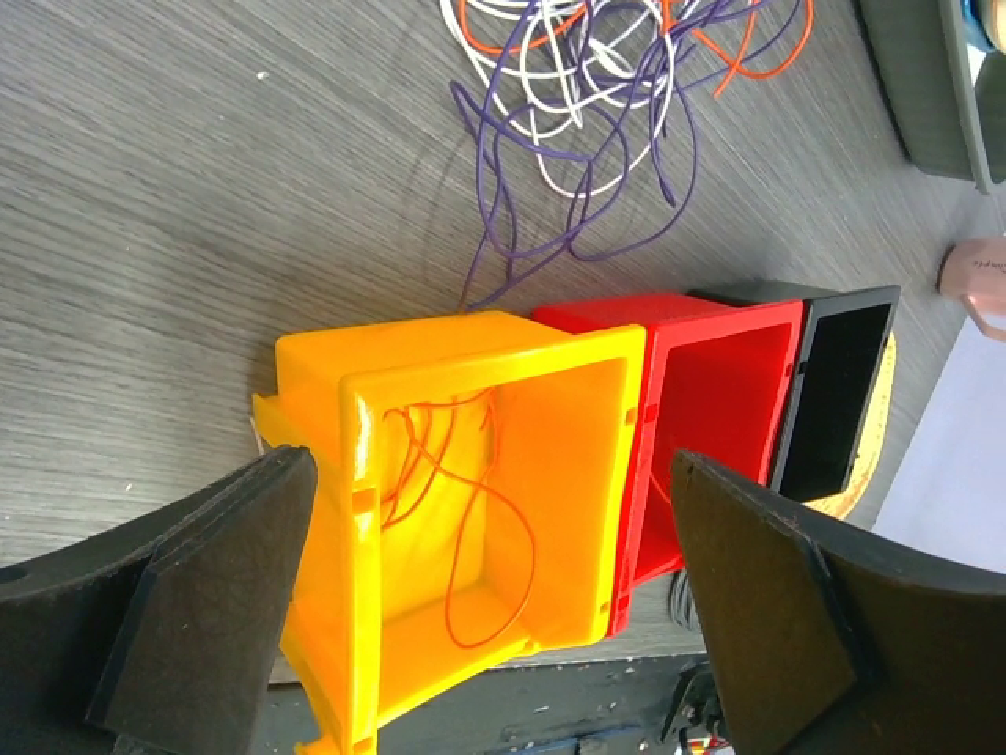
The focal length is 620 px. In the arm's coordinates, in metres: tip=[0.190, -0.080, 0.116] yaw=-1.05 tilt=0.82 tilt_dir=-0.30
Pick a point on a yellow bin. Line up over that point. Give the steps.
Yellow bin: pixel (456, 338)
Where the gripper would land: (310, 349)
Error right in the image ≈ 0.036 m
Error up in the image ≈ 0.007 m
Image right, in the arm's axes = (cos(yaw), sin(yaw)) = (cos(-1.05), sin(-1.05)) = (0.498, -0.867)
Image up, in the arm's axes = (-sin(yaw), cos(yaw)) = (0.867, 0.498)
Move = error right × image right + error up × image up = 0.036 × (0.498, -0.867) + 0.007 × (0.867, 0.498) = (0.024, -0.028) m
New position = tip + move = (0.190, -0.080) + (0.024, -0.028) = (0.214, -0.108) m
Distance to move = √(0.024² + (-0.028)²) = 0.037 m
Lined up already (within 0.02 m)? 0.037 ≥ 0.02, so no
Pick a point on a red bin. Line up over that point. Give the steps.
Red bin: pixel (723, 323)
Where the gripper would land: (310, 349)
Error right in the image ≈ 0.144 m
Error up in the image ≈ 0.002 m
Image right, in the arm's axes = (cos(yaw), sin(yaw)) = (cos(-1.05), sin(-1.05)) = (0.498, -0.867)
Image up, in the arm's axes = (-sin(yaw), cos(yaw)) = (0.867, 0.498)
Move = error right × image right + error up × image up = 0.144 × (0.498, -0.867) + 0.002 × (0.867, 0.498) = (0.073, -0.124) m
New position = tip + move = (0.190, -0.080) + (0.073, -0.124) = (0.263, -0.204) m
Distance to move = √(0.073² + (-0.124)²) = 0.144 m
Lined up already (within 0.02 m)? 0.144 ≥ 0.02, so no
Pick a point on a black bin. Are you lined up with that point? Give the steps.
Black bin: pixel (833, 378)
Where the gripper would land: (310, 349)
Error right in the image ≈ 0.321 m
Error up in the image ≈ -0.066 m
Image right, in the arm's axes = (cos(yaw), sin(yaw)) = (cos(-1.05), sin(-1.05)) = (0.498, -0.867)
Image up, in the arm's axes = (-sin(yaw), cos(yaw)) = (0.867, 0.498)
Move = error right × image right + error up × image up = 0.321 × (0.498, -0.867) + (-0.066) × (0.867, 0.498) = (0.103, -0.311) m
New position = tip + move = (0.190, -0.080) + (0.103, -0.311) = (0.293, -0.391) m
Distance to move = √(0.103² + (-0.311)²) = 0.328 m
Lined up (within 0.02 m)? 0.328 ≥ 0.02, so no
